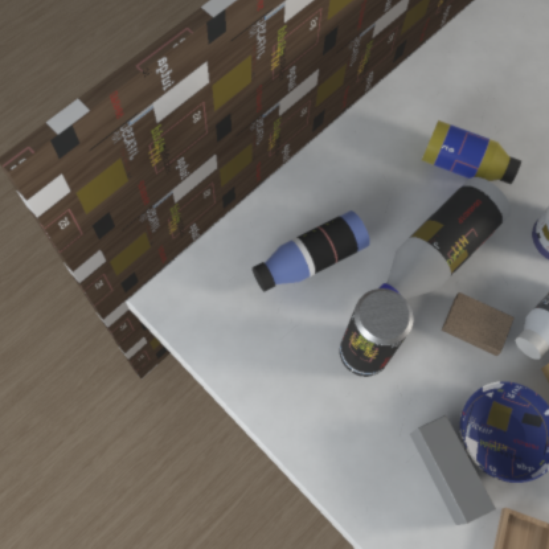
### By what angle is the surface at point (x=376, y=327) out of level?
1°

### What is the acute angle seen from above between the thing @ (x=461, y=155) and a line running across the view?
24°

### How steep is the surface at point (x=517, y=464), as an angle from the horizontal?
33°

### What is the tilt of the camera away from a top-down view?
21°

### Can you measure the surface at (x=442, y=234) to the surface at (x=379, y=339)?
17.5 cm

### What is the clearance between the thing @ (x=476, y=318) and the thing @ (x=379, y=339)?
6.1 cm

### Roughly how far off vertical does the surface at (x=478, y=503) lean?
90°

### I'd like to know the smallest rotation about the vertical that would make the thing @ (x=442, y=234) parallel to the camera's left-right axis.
45°

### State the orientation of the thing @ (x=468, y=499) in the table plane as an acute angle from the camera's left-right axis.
66°

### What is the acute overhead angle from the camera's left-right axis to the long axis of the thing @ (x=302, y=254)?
29°

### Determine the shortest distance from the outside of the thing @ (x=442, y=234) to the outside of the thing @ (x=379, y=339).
2.1 cm

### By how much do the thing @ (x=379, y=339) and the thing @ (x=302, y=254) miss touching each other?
7.0 cm

